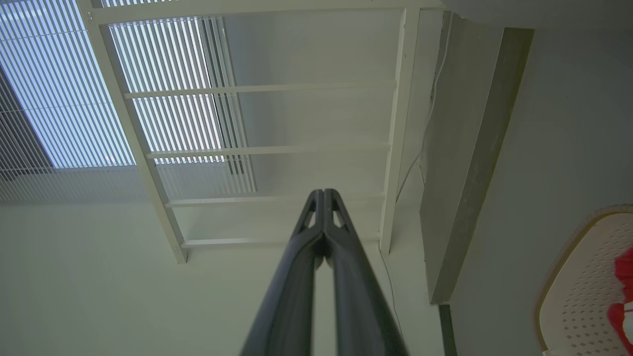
Depth check: which is nearer the camera, pixel [45, 122] or pixel [302, 25]?
A. pixel [45, 122]
B. pixel [302, 25]

B. pixel [302, 25]

Depth check: which is nearer the camera, pixel [117, 141] or pixel [148, 156]?
A. pixel [148, 156]
B. pixel [117, 141]

A. pixel [148, 156]

Depth check: which is nearer the camera, pixel [211, 105] or pixel [45, 133]?
A. pixel [45, 133]
B. pixel [211, 105]

B. pixel [211, 105]

Is the gap between the camera and pixel [348, 92] smaller than 60 centimetres?
A. No
B. Yes

A. No

